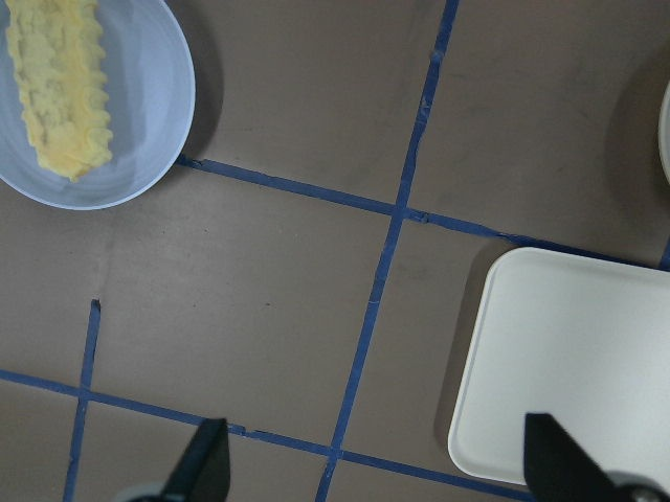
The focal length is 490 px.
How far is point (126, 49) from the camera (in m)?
0.402
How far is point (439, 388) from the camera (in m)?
0.450
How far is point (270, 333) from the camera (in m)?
0.445
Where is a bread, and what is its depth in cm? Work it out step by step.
Position in the image: (57, 85)
Edges: (19, 92), (104, 85)
Apparent size = sqrt((104 - 19)^2 + (92 - 85)^2) = 85 px
Real size: about 6.3 cm
Distance = focal length * real size / apparent size = 490 * 6.3 / 85 = 36.3 cm
